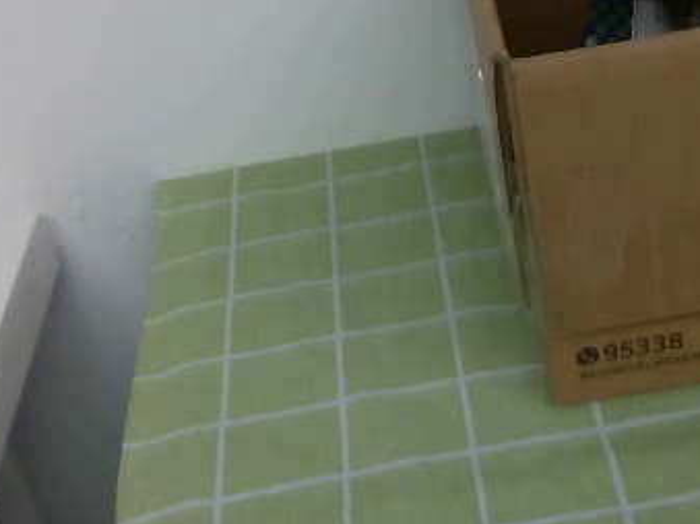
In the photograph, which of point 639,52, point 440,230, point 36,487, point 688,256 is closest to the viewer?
point 639,52

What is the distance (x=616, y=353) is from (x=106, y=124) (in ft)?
1.056

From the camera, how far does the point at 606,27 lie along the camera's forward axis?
1.930 feet

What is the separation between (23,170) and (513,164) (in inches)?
13.86

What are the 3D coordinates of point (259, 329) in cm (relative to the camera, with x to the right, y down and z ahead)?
(-4.1, 3.1, 57.3)

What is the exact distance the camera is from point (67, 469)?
0.828 meters

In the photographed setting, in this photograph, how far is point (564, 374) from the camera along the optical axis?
1.564 feet

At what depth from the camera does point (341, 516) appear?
0.469 meters

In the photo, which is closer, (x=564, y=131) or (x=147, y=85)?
(x=564, y=131)

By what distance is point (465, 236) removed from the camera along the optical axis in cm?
60.1

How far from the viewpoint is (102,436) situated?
31.93 inches

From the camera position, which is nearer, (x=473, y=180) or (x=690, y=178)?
(x=690, y=178)

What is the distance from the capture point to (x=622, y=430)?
0.475 m

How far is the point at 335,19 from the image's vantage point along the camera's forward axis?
0.635 metres

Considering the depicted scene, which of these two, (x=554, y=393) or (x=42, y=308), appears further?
(x=42, y=308)

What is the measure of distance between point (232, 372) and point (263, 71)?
0.178 meters

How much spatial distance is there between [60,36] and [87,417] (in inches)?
10.50

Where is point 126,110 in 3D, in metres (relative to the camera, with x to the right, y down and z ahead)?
(-0.116, -0.079, 0.665)

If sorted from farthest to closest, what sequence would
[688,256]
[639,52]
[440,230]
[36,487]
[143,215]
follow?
[36,487]
[143,215]
[440,230]
[688,256]
[639,52]

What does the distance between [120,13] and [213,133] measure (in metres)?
0.081

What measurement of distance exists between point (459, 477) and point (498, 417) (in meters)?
0.034

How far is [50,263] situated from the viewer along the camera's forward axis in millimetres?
696

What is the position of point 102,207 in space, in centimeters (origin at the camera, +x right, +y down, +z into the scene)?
(-13.5, -3.0, 70.2)
